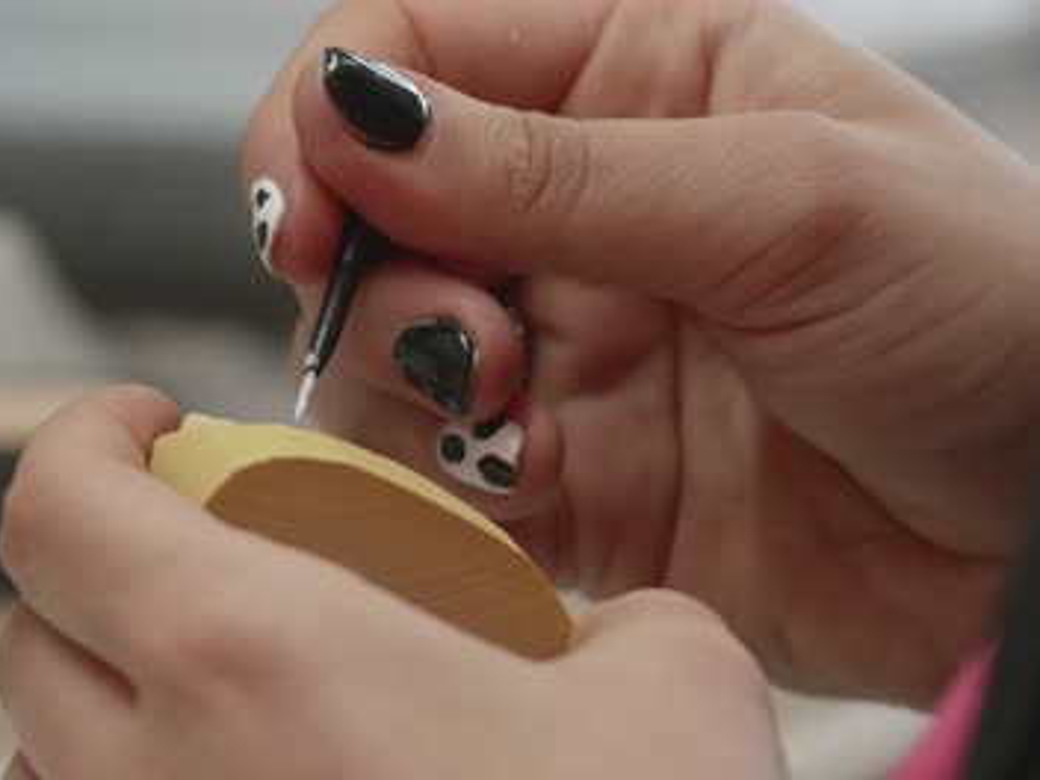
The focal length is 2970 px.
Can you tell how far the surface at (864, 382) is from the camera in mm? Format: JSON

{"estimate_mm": 350}

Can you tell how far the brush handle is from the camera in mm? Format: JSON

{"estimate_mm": 343}

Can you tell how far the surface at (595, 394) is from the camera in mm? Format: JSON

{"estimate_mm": 384}

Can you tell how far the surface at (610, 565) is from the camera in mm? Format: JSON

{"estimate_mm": 394}

